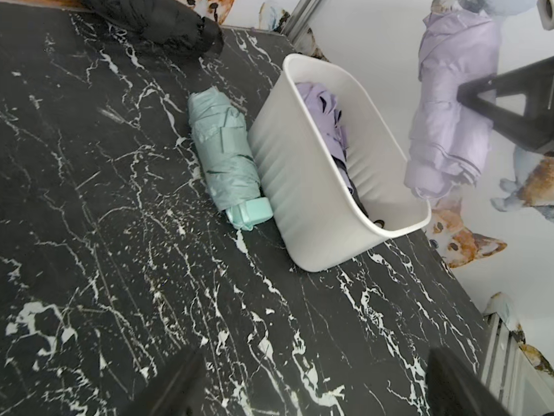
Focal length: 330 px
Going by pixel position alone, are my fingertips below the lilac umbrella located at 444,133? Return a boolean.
True.
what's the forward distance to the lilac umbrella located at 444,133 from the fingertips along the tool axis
It's 233 millimetres.
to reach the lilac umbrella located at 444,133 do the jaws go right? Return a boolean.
true
